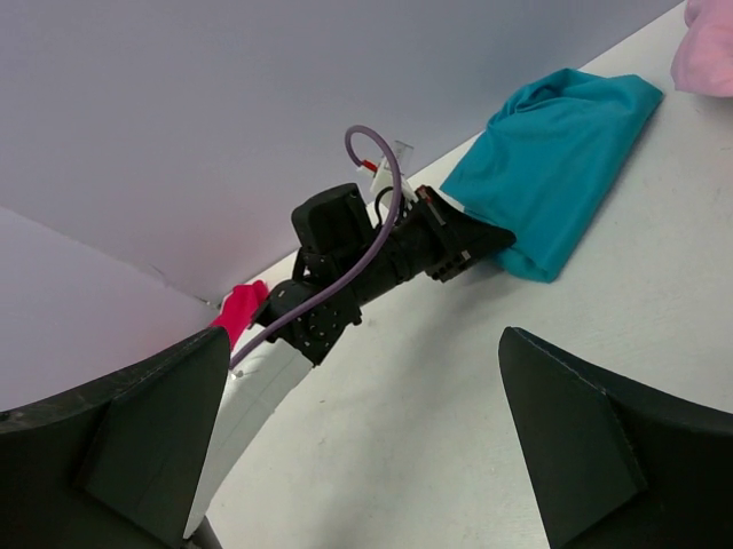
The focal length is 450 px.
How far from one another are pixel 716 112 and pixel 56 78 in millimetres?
808

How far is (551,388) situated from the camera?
105 millimetres

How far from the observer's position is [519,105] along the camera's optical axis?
0.576 metres

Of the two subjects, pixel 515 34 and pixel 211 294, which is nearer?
pixel 515 34

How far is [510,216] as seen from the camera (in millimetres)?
516

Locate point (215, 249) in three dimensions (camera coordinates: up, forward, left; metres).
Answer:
(0.048, 0.930, 0.306)

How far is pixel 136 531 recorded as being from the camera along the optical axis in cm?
9.1

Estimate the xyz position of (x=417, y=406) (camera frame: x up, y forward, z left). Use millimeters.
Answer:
(-149, 502, -59)

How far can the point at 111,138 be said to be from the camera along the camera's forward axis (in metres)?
0.715

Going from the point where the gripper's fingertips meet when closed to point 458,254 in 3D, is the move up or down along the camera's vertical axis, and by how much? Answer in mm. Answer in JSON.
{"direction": "up", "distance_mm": 38}

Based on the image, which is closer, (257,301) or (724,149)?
(724,149)

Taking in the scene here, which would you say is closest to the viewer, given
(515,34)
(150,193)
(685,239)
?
(685,239)

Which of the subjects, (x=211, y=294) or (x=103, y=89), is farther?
(x=211, y=294)

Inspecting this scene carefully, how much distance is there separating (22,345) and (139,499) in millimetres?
848

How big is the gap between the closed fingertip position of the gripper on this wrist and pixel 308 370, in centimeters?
27.7

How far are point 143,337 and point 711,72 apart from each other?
3.157ft

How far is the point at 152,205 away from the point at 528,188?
2.165 ft

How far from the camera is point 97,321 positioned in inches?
33.73

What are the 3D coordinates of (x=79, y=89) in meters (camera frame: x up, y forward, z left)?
(0.266, 0.647, 0.413)

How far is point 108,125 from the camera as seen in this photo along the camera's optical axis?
69.3 centimetres

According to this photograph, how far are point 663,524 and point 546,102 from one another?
0.572 metres

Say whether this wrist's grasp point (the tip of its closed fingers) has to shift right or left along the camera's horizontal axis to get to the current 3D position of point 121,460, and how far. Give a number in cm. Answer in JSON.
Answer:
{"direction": "left", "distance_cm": 4.4}

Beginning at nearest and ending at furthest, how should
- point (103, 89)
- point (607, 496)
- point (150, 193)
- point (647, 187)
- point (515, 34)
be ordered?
point (607, 496) → point (647, 187) → point (515, 34) → point (103, 89) → point (150, 193)

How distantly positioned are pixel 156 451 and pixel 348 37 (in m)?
0.597

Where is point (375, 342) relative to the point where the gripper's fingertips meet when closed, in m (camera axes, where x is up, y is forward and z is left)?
(-0.074, 0.453, -0.018)

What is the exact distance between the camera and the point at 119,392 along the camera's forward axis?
8.8cm

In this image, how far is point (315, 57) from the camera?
0.607 meters
